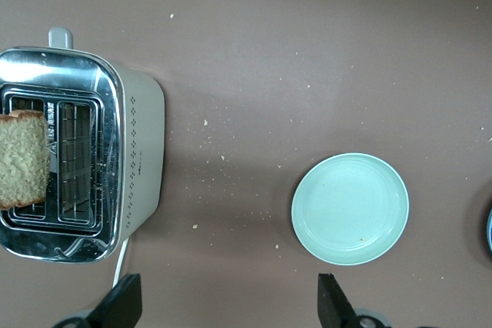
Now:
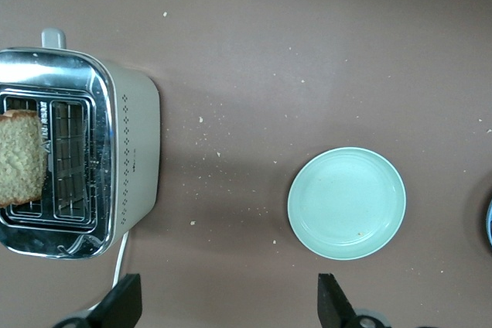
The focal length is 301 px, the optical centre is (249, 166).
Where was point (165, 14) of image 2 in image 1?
[171, 15]
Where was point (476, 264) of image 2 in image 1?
[476, 270]
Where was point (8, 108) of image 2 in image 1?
[14, 108]
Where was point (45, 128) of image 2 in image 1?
[51, 129]
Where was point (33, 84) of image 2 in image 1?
[40, 84]
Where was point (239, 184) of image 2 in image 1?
[243, 188]
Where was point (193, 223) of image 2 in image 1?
[195, 226]
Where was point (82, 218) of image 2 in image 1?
[87, 221]
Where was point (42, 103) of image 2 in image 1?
[49, 103]
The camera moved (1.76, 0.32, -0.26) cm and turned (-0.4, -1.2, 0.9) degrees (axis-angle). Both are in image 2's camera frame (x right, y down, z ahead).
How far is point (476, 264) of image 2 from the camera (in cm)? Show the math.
Same point in image 1: (476, 270)
Lens distortion: small
Corrected for the turn = (476, 270) rotated by (0.4, 1.2, -0.9) degrees = (487, 266)
Disparity in x = 487 - 476 = 11 px
Pixels from centre = 487 - 249 = 238 px
Depth = (focal length * move right - pixels from centre * move ahead) / disparity = (301 * 1.76 - 238 * (-0.26)) / 11 = (529.76 - (-61.88)) / 11 = 591.64 / 11 = 53.8 cm
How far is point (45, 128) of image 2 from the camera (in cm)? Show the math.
Same point in image 1: (51, 129)
Lens distortion: small
Corrected for the turn = (51, 129) rotated by (0.4, 1.2, -0.9) degrees = (59, 130)
Disparity in x = 59 - 45 = 14 px
Pixels from centre = 59 - 249 = -190 px
Depth = (focal length * move right - pixels from centre * move ahead) / disparity = (301 * 1.76 - (-190) * (-0.26)) / 14 = (529.76 - 49.4) / 14 = 480.36 / 14 = 34.3 cm
